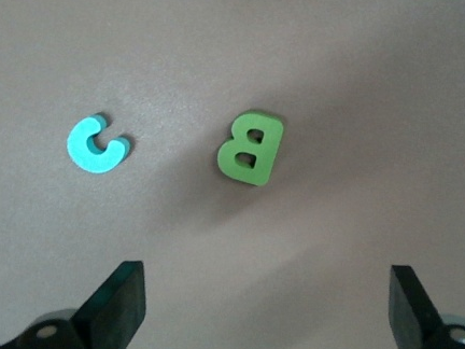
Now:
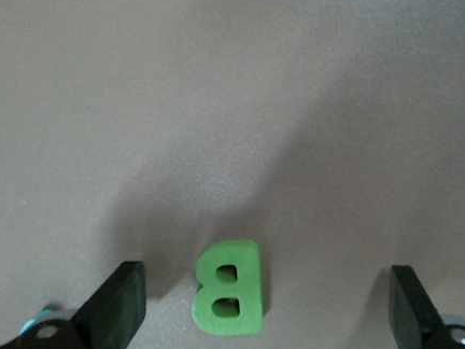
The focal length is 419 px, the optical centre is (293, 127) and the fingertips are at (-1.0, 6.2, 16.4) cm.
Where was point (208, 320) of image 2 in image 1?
[228, 164]
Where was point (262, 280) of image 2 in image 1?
[279, 149]
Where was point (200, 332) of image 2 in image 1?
[219, 171]
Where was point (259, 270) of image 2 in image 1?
[280, 142]
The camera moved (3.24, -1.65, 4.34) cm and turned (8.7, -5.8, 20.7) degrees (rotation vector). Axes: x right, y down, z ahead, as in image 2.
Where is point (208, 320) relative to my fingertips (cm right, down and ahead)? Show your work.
Same point in image 1: (228, 164)
Lens distortion: small
Without the rotation = (228, 164) rotated by (-8.7, 5.8, -20.7) degrees = (298, 241)
Shift in x = 298 − 208 = 90 px
Pixels from centre = 298 − 293 = 5 px
Depth = (focal length × move right − pixels from centre × move ahead) / shift = (419 × 3.24 − 5 × 4.34) / 90 = (1357.56 − 21.7) / 90 = 1335.86 / 90 = 14.8 cm
Right of the camera = (x − centre x) × depth / focal length = (208 − 293) × 14.8 / 419 = -3.0 cm
Down from the camera = (y − centre y) × depth / focal length = (320 − 127) × 14.8 / 419 = 6.8 cm
Offset = (right, down, depth) − fingertips = (-3.0, 6.8, 14.8) − (-1.0, 6.2, 16.4) = (-2.0, 0.6, -1.6) cm
Between the fingers? maybe
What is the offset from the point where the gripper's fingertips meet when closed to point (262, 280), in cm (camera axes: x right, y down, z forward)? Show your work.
Same point in image 1: (279, 149)
Lens distortion: small
Without the rotation = (279, 149) rotated by (-8.7, 5.8, -20.7) degrees = (341, 209)
Shift in x = 341 − 262 = 79 px
Pixels from centre = 341 − 293 = 48 px
Depth = (focal length × move right − pixels from centre × move ahead) / shift = (419 × 3.24 − 48 × 4.34) / 79 = (1357.56 − 208.32) / 79 = 1149.24 / 79 = 14.5 cm
Right of the camera = (x − centre x) × depth / focal length = (262 − 293) × 14.5 / 419 = -1.1 cm
Down from the camera = (y − centre y) × depth / focal length = (280 − 127) × 14.5 / 419 = 5.3 cm
Offset = (right, down, depth) − fingertips = (-1.1, 5.3, 14.5) − (-1.0, 6.2, 16.4) = (-0.1, -0.9, -1.9) cm
Between the fingers? maybe
